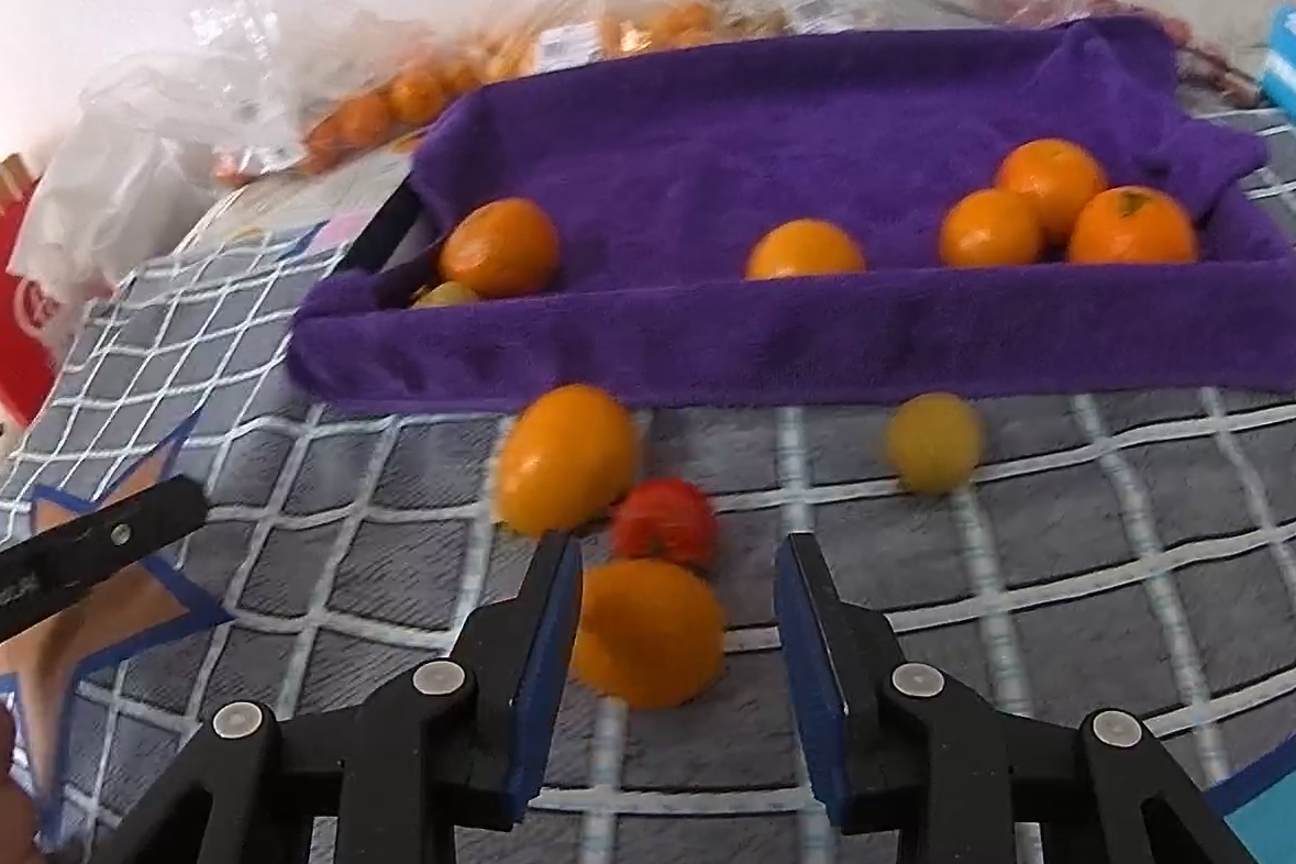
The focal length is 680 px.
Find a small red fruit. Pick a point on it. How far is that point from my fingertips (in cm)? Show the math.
Where the fingertips would meet: at (683, 566), depth ~ 12.9 cm
Small red fruit: at (666, 519), depth ~ 14.5 cm
Forward = object depth - fingertip depth = 14.5 - 12.9 = 1.6 cm
Right of the fingertips ~ -0.3 cm
Down from the fingertips ~ -0.6 cm
Total distance = sqrt(forward**2 + right**2 + down**2) = sqrt(1.6**2 + (-0.3)**2 + (-0.6)**2) = 1.7 cm
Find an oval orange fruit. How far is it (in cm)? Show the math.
Position in the image: (567, 456)
Edge pixels: (506, 528), (619, 403)
Apparent size = sqrt((619 - 506)**2 + (528 - 403)**2) = 169 px
Real size ~ 4.2 cm
Depth = focal length * real size / apparent size = 680 * 4.2 / 169 = 16.9 cm
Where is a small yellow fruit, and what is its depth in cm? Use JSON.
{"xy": [936, 442], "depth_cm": 14.8}
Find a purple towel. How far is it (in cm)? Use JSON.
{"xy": [886, 357], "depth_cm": 16.9}
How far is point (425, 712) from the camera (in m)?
0.067
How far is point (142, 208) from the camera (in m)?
0.445
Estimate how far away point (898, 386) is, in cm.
17.3
